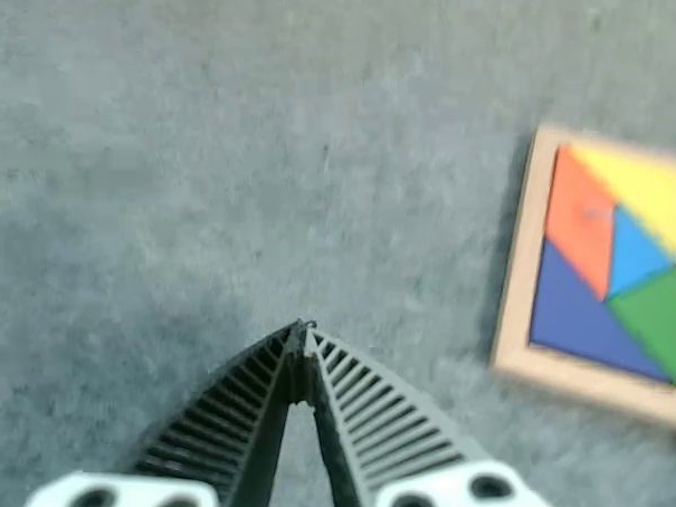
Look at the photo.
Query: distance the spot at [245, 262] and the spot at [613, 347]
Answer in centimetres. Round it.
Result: Roughly 14cm in a straight line.
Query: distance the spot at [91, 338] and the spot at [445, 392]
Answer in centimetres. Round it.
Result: Roughly 13cm in a straight line.
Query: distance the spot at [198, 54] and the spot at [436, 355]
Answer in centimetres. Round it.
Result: Roughly 20cm in a straight line.
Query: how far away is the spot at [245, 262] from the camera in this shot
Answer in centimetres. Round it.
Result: Maybe 20cm.
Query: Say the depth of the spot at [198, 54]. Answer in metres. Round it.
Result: 0.27m, roughly.
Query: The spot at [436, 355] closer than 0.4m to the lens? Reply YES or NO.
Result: YES
